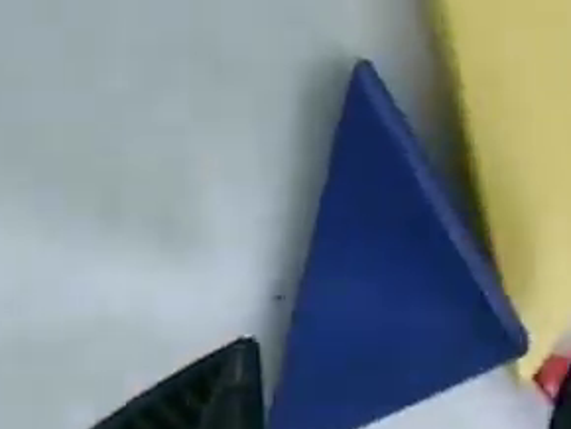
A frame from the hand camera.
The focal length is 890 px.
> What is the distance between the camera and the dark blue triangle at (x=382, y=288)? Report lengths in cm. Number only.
12.7
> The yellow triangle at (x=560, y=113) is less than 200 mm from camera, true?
Yes
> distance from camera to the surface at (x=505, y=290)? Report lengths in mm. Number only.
131
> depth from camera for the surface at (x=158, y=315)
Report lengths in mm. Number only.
138
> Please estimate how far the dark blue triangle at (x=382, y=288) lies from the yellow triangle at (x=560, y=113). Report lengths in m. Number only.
0.035
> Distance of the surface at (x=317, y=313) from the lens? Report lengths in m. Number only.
0.131
